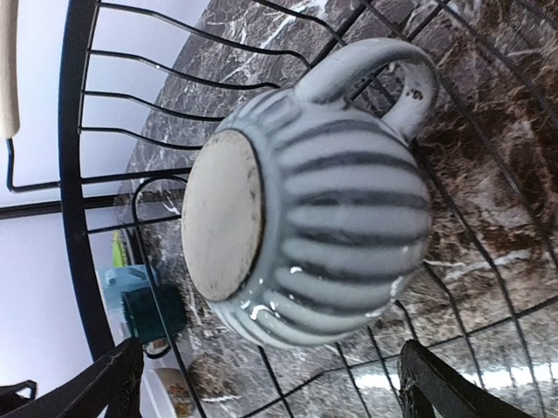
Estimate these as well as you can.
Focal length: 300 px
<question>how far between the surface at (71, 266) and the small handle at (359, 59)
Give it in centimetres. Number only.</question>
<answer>17.1</answer>
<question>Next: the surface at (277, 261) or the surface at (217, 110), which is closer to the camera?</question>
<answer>surface at (277, 261)</answer>
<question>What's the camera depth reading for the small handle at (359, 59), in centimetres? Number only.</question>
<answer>7.8</answer>
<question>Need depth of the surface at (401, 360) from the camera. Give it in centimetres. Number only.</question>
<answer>9.3</answer>
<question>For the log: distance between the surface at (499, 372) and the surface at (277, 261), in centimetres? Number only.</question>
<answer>14.4</answer>
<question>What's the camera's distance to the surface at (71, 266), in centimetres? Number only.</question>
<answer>14.1</answer>
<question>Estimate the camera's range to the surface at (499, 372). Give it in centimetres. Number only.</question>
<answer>11.0</answer>
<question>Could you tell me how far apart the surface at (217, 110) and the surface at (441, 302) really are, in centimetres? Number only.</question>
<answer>26.3</answer>
